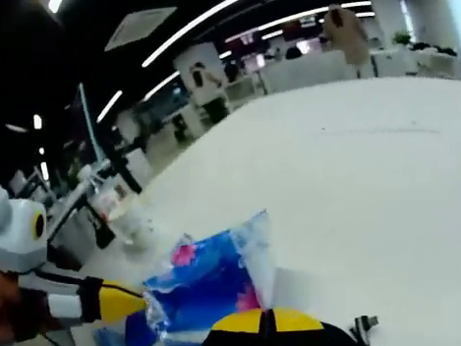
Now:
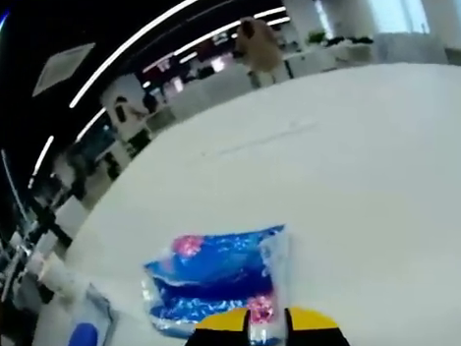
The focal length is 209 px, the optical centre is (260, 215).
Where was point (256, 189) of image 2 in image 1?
[397, 174]
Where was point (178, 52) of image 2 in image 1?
[263, 28]
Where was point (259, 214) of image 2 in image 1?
[408, 198]
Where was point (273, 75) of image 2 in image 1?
[359, 68]
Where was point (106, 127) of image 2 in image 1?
[177, 90]
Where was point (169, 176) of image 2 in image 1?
[282, 141]
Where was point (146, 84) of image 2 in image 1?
[225, 54]
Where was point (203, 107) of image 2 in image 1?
[298, 85]
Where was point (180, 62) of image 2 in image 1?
[262, 38]
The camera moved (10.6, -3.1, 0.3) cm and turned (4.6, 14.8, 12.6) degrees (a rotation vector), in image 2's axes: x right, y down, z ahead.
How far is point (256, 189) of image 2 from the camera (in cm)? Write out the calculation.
Match in image 1: (397, 174)
Lens distortion: too large to triangulate
Estimated depth ≈ 26.4 cm
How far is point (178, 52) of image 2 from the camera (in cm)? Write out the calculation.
Match in image 1: (263, 28)
Lens distortion: too large to triangulate
Estimated depth ≈ 249.2 cm
